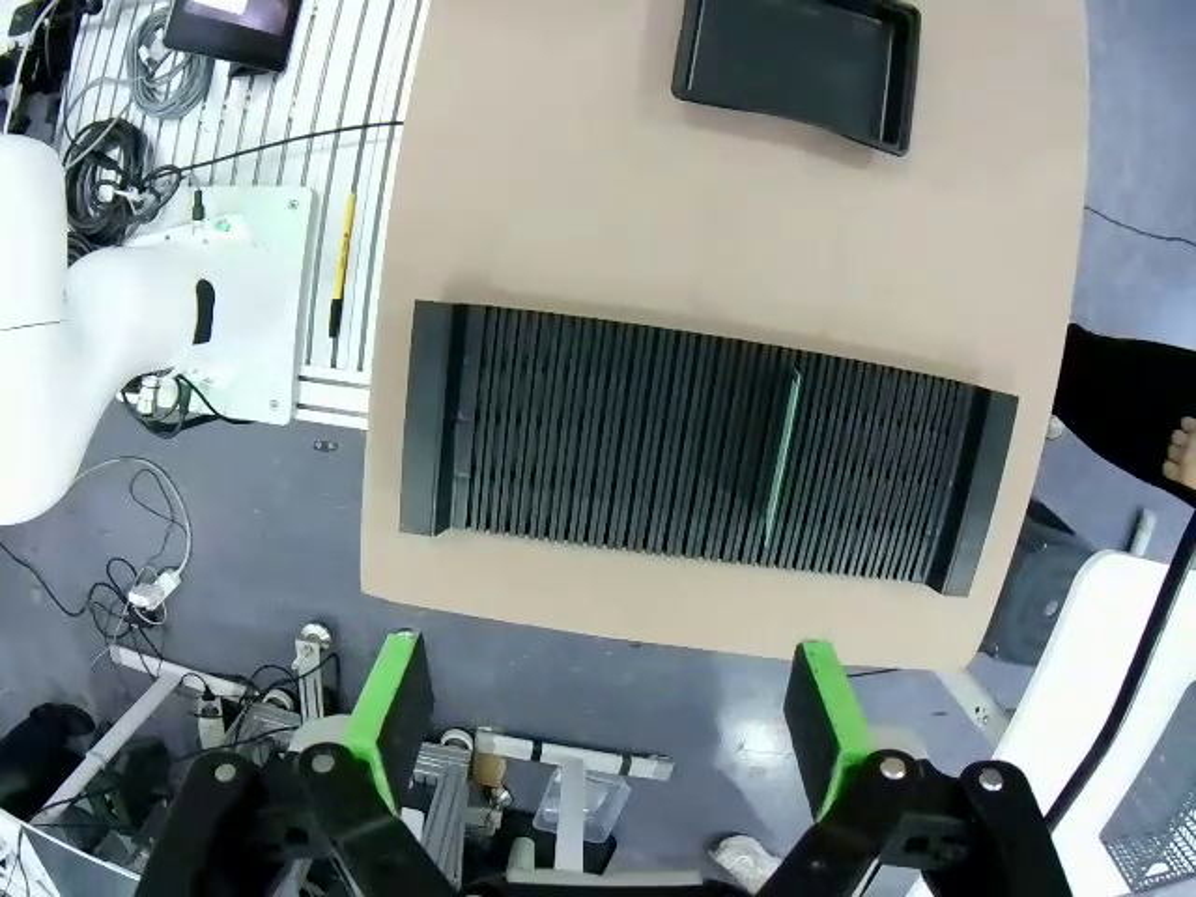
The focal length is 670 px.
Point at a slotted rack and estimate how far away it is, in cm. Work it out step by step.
Location: (580, 451)
Edge pixels: (692, 557), (718, 338)
Size in the image = sqrt((718 - 692)^2 + (557 - 338)^2) = 221 px
Physical size ≈ 17.5 cm
Distance from the camera = focal length * physical size / size in the image = 670 * 17.5 / 221 = 53.1 cm
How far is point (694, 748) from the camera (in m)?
1.65
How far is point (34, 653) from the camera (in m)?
1.64
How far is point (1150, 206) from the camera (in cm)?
122.2
